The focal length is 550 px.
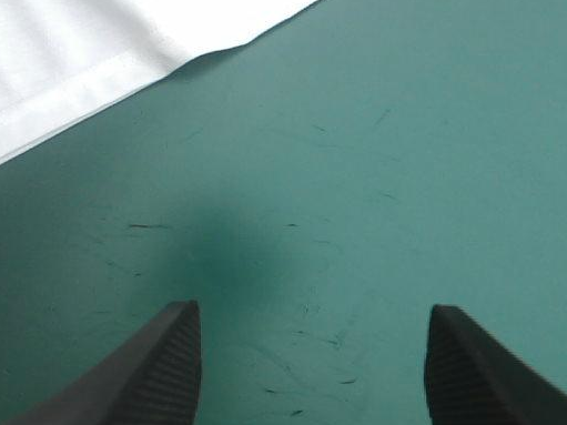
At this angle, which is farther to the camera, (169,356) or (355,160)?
(355,160)

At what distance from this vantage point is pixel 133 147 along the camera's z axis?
28.8cm

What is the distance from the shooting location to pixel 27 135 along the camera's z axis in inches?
11.04

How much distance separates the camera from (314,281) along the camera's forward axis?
30.2 cm

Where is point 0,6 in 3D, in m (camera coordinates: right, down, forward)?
(-0.140, -0.102, 0.278)

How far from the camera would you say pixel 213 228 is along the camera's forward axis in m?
0.294

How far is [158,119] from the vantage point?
289 mm

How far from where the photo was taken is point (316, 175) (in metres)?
0.301

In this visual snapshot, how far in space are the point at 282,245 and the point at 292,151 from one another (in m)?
0.052

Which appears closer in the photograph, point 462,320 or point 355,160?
point 462,320

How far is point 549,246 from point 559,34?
4.99 inches

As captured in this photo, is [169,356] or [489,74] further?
[489,74]

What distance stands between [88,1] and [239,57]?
0.080m

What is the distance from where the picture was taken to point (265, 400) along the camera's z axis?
0.299m

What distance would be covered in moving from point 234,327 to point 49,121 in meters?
0.142

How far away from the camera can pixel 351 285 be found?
0.305m

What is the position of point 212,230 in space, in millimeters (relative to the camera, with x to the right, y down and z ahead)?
(-38, 9, 294)

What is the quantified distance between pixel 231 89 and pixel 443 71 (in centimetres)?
12.2

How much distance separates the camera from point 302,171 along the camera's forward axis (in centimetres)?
30.0

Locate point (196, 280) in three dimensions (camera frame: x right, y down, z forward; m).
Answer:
(-0.046, 0.036, 0.294)

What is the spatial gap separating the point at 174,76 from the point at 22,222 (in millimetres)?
106
